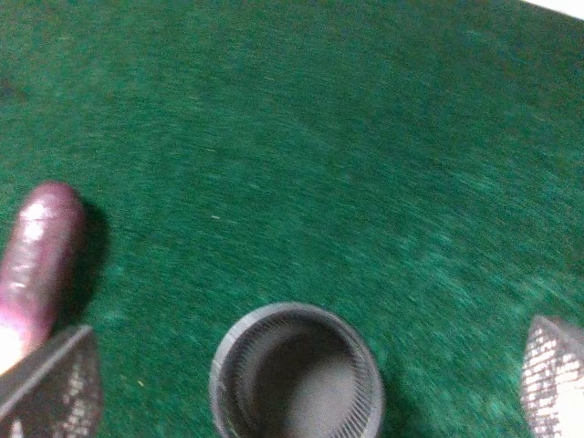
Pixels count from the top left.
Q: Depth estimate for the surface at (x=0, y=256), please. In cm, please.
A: roughly 40.2 cm
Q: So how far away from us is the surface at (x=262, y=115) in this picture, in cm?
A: roughly 43.2 cm
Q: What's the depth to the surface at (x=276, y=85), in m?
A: roughly 0.438 m
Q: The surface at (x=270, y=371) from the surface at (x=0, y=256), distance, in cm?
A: roughly 21.0 cm
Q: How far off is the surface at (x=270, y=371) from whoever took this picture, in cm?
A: roughly 37.5 cm
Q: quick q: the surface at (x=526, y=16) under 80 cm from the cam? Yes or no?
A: yes
